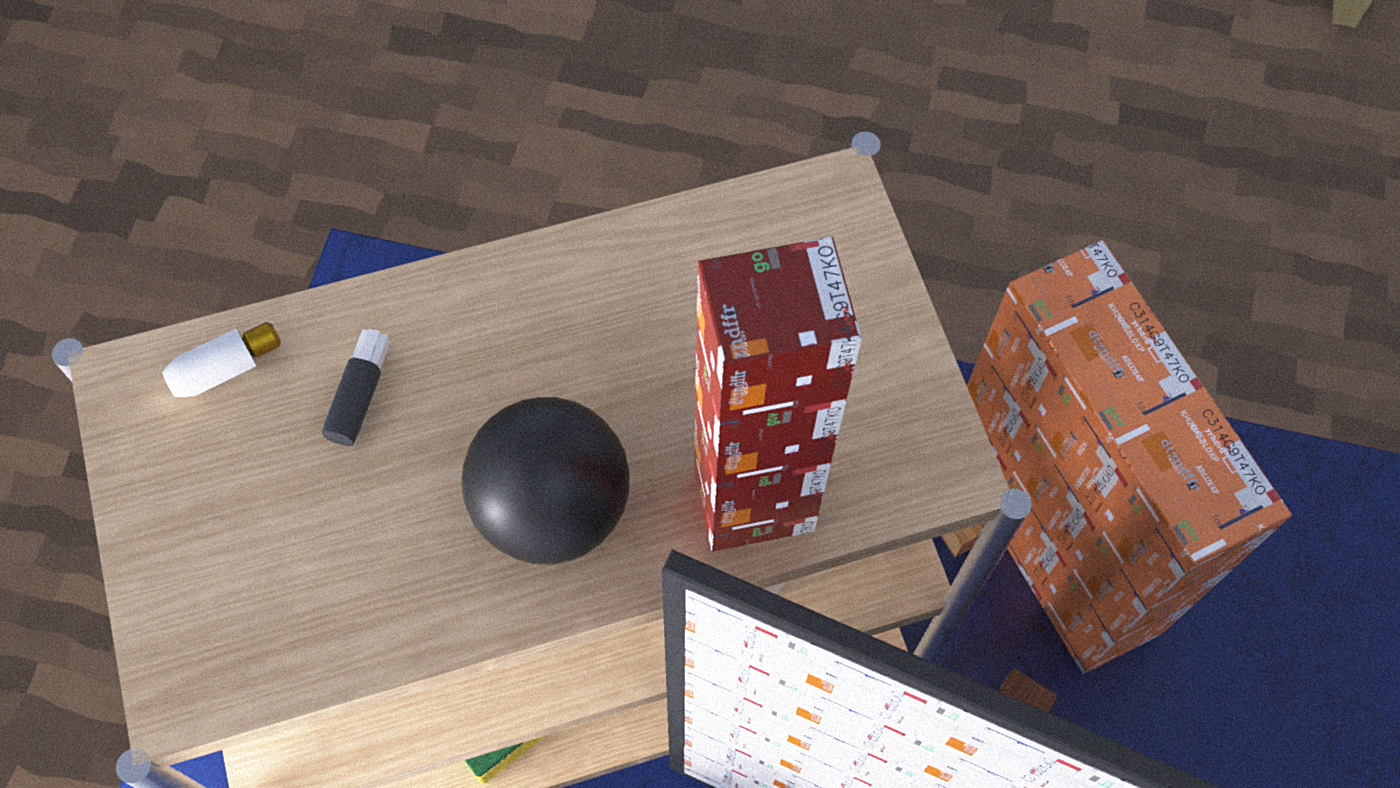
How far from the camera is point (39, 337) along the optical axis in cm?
199.9

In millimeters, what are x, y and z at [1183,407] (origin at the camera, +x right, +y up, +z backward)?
(241, -7, -764)

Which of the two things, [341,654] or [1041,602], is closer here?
[341,654]

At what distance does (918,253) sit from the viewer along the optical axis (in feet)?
6.771

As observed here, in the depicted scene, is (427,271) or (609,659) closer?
(427,271)

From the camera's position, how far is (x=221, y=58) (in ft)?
7.150

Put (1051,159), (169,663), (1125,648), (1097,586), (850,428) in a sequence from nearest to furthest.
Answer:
(169,663), (850,428), (1097,586), (1125,648), (1051,159)

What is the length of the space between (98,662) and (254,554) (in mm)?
1333

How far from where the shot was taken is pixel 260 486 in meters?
0.645

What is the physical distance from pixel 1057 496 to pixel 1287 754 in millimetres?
228

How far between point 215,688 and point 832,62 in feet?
5.667

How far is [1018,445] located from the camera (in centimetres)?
87.6

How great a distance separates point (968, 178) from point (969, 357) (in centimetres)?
27.3

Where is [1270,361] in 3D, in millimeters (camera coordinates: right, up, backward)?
(745, 42, -2004)

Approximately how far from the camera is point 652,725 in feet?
2.970

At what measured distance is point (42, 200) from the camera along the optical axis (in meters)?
2.083

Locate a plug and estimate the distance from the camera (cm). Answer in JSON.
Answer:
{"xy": [356, 388], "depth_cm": 64.8}

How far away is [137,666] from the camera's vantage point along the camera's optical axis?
24.14 inches
